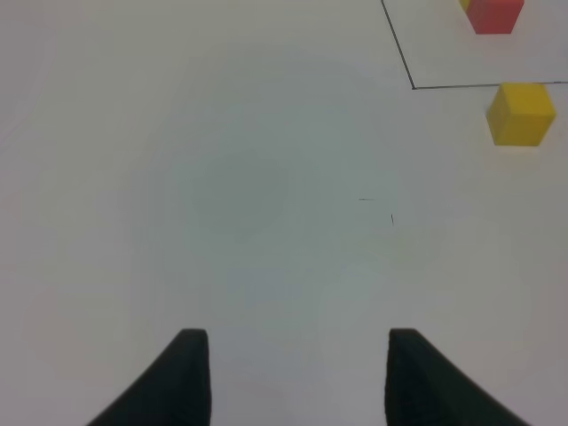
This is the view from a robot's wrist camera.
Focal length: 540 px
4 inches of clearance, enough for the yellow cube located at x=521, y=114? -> yes
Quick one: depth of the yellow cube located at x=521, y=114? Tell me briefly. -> Along the camera's viewing axis, the yellow cube located at x=521, y=114 is 0.386 meters out.
